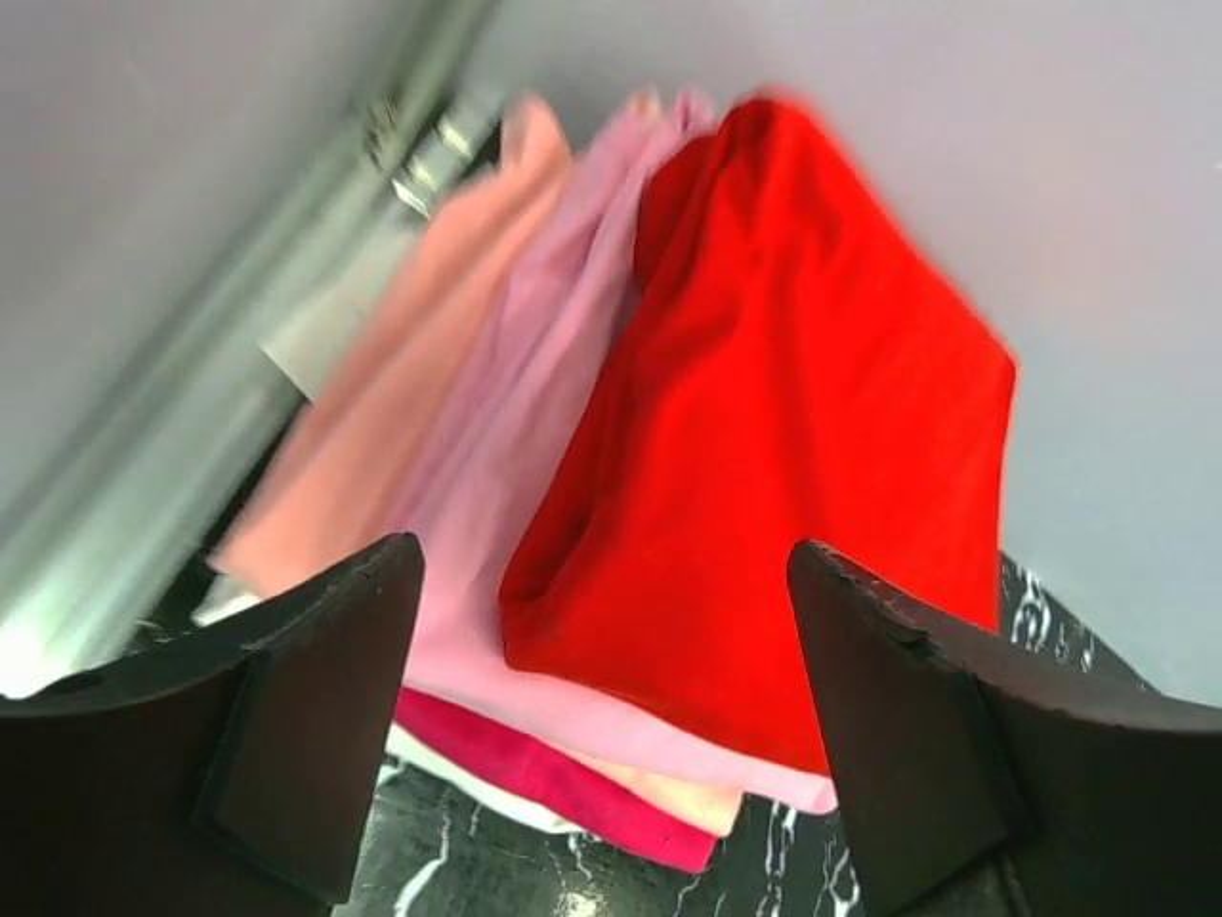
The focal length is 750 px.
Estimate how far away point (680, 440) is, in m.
0.218
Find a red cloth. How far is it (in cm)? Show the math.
Location: (799, 386)
Edges: (702, 734), (890, 219)
Size in the image = sqrt((890 - 702)^2 + (734 - 219)^2) = 548 px
Actual size: about 18.0 cm
Distance from the camera = focal length * actual size / size in the image = 750 * 18.0 / 548 = 24.6 cm
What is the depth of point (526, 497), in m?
0.235
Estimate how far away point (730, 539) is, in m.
0.230
